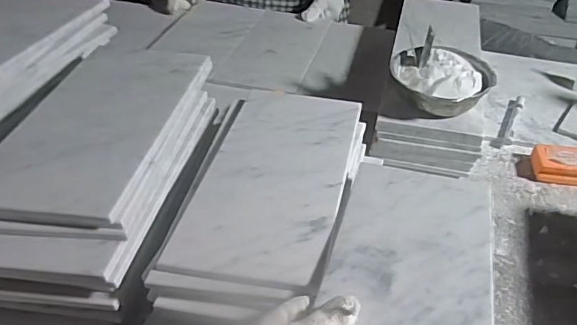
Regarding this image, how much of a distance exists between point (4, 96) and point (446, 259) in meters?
0.550

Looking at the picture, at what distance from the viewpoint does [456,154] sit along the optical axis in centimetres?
68.2

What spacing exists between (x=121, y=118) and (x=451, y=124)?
43.1cm

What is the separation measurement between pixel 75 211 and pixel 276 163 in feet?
0.670

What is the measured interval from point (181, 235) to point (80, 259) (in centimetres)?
8.8

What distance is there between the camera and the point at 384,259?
0.443m

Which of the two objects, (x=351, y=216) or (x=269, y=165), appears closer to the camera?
(x=351, y=216)

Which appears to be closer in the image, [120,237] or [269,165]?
[120,237]

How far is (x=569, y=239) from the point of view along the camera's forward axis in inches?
24.49

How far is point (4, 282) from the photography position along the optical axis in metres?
0.499

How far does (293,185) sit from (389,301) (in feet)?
0.591

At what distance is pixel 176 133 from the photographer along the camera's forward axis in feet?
1.983

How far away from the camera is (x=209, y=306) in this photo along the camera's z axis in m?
0.456

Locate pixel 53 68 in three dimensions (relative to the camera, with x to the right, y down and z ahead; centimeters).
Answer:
(-30.2, -12.1, 71.2)

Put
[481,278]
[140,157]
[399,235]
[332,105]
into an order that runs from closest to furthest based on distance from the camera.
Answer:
[481,278] → [399,235] → [140,157] → [332,105]

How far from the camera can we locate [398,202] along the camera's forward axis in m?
0.504

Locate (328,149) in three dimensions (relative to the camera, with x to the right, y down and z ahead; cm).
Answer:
(5.0, -1.4, 57.8)

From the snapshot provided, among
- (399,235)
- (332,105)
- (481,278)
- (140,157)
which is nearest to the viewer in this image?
(481,278)

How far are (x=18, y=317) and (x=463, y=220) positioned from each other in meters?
0.476

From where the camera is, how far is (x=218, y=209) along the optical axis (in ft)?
1.679

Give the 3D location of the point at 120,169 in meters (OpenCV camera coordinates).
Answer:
(-0.162, 0.008, 0.518)

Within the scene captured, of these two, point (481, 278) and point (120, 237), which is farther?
point (120, 237)

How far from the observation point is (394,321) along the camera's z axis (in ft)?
1.270
